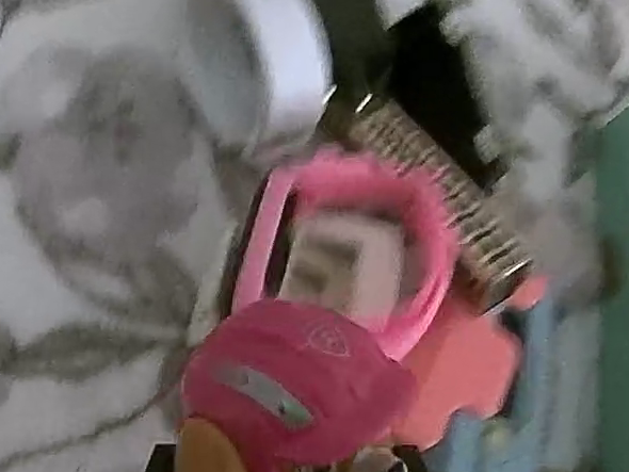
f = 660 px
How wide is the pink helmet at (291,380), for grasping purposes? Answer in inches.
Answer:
1.1
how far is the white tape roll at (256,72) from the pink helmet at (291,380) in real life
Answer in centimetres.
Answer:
10.8
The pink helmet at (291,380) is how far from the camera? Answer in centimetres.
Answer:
10.0
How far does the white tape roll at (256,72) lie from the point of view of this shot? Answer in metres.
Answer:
0.177
